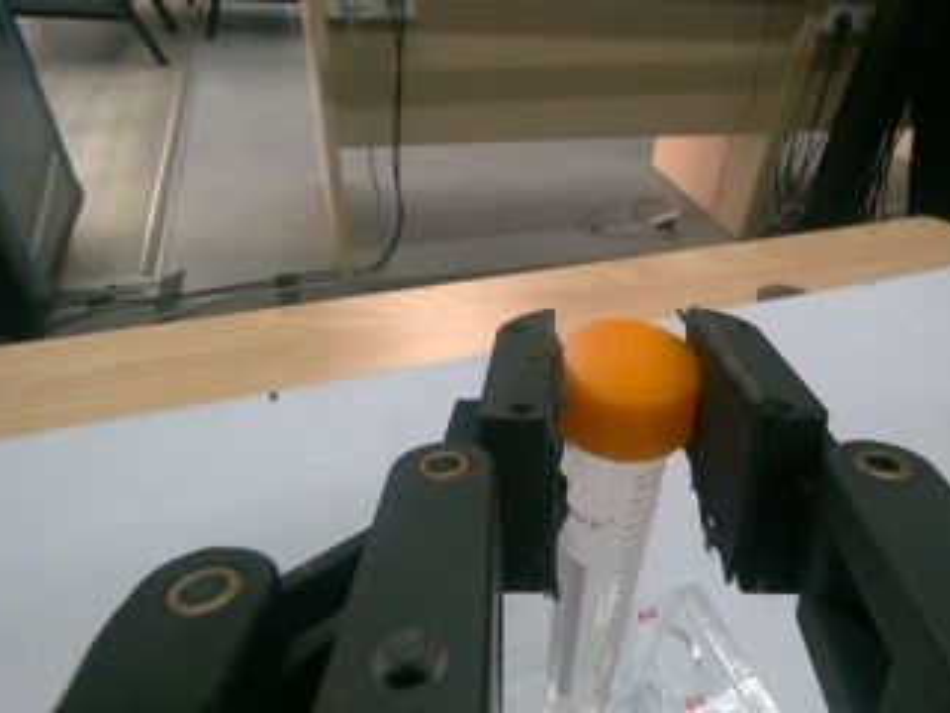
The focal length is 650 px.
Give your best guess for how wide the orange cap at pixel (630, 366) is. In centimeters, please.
Approx. 1.9 centimeters.
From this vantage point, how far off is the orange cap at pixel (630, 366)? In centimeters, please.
Approx. 10.0 centimeters.
